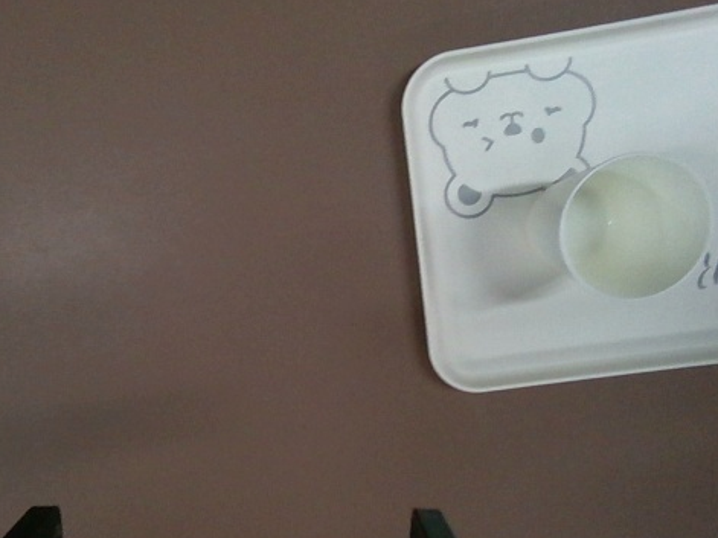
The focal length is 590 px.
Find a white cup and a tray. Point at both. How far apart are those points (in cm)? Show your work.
White cup: pixel (625, 223), depth ≈ 38.0 cm
Tray: pixel (506, 116), depth ≈ 37.5 cm
Gap in the image plane ≈ 10.4 cm
Depth gap = 38.0 - 37.5 = 0.5 cm
Straight-line distance = √(gap in the image plane² + depth gap²) = √(10.4² + 0.5²) = 10.4 cm
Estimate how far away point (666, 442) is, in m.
0.405
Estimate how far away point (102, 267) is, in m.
0.417
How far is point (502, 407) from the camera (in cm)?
41.1
